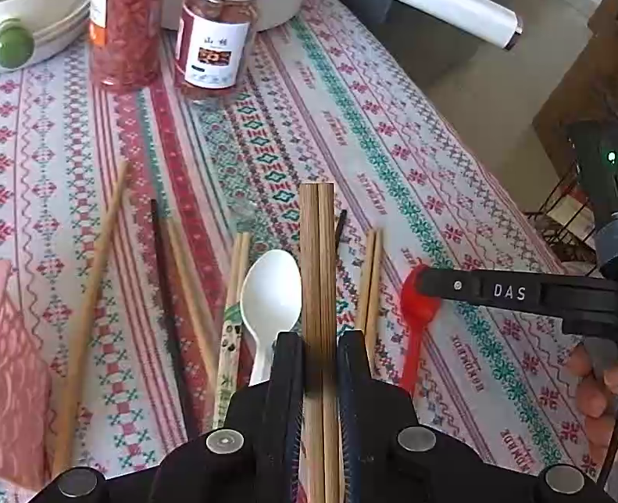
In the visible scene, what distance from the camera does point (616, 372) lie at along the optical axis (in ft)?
0.592

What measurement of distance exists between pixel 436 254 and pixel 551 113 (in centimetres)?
94.5

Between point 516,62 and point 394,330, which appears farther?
point 516,62

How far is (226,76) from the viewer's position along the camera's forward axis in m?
0.334

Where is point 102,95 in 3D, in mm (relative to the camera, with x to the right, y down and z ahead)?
(-161, -119, 335)

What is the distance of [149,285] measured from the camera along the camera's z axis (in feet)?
0.867

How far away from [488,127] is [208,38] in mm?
915

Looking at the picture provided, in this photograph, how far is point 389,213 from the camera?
346 mm

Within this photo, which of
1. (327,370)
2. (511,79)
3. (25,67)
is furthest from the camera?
(511,79)

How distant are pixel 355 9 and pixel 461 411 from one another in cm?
52.9

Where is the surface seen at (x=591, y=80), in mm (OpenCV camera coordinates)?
(646, -384, 907)

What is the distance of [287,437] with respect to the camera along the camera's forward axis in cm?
8.4

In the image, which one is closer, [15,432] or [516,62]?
[15,432]

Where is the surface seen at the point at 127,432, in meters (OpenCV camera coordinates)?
(-0.089, 0.090, 0.214)

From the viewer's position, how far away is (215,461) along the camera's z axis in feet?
0.242

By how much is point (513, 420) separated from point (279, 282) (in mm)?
169

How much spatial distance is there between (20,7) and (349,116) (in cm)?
28.3

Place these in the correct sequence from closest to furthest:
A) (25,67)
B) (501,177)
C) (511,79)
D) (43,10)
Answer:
1. (43,10)
2. (25,67)
3. (501,177)
4. (511,79)

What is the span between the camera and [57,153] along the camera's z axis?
11.57 inches

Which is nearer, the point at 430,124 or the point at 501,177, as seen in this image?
the point at 430,124

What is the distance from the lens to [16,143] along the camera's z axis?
0.940ft

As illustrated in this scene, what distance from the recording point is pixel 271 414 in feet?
0.292

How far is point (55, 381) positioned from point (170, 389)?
2.45 inches
